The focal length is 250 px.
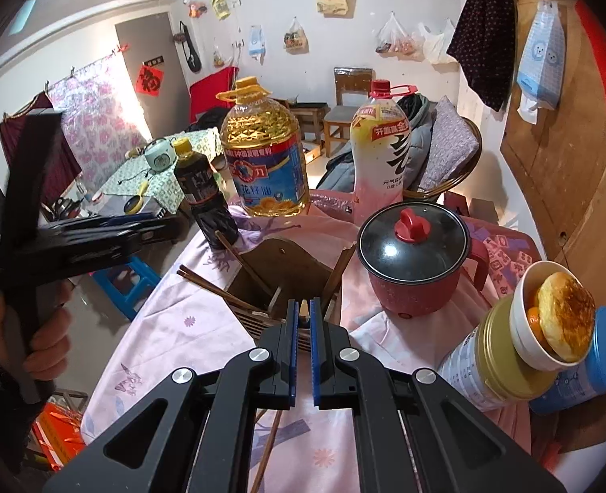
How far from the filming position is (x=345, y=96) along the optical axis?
6.723 feet

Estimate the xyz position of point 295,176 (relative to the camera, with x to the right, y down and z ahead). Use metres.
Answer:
(-0.016, -0.143, 0.485)

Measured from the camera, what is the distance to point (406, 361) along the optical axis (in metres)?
0.336

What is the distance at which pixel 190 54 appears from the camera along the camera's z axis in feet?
6.539

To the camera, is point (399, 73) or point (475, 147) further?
point (399, 73)

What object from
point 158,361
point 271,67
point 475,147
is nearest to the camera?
point 158,361

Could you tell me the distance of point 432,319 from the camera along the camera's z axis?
0.363 m

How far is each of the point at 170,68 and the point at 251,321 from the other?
3126 mm

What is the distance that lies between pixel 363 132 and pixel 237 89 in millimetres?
241

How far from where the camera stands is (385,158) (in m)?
0.359

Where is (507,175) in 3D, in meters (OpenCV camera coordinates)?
(0.808, -0.280, 0.694)

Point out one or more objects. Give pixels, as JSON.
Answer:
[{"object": "chopstick", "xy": [303, 308]}]

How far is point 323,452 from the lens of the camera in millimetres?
261

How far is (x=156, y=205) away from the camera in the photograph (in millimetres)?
1398

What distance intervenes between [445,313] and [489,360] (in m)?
0.198

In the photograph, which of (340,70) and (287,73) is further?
(287,73)

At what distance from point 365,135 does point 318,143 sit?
2.122 metres

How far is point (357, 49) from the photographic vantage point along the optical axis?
1.632 m
